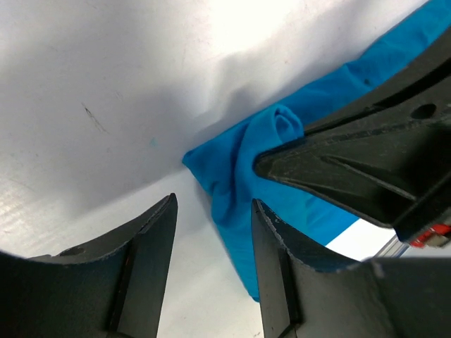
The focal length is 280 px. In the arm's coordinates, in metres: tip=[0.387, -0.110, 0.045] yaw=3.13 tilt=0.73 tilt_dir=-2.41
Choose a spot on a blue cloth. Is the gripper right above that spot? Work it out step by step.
Blue cloth: pixel (220, 163)
Where the gripper would land: (185, 179)
Gap right in the image ≈ 0.018 m
Gap up in the image ≈ 0.012 m
Image right, in the arm's axes = (cos(yaw), sin(yaw)) = (cos(3.13), sin(3.13)) = (-1.000, 0.012)
Image up, in the arm's axes = (-sin(yaw), cos(yaw)) = (-0.012, -1.000)
Move = gap right × image right + gap up × image up = 0.018 × (-1.000, 0.012) + 0.012 × (-0.012, -1.000) = (-0.018, -0.012) m
Target = tip + move = (0.387, -0.110) + (-0.018, -0.012) = (0.369, -0.122) m
Length of the move = √((-0.018)² + (-0.012)²) = 0.022 m
Lined up (within 0.02 m)? 0.022 ≥ 0.02, so no
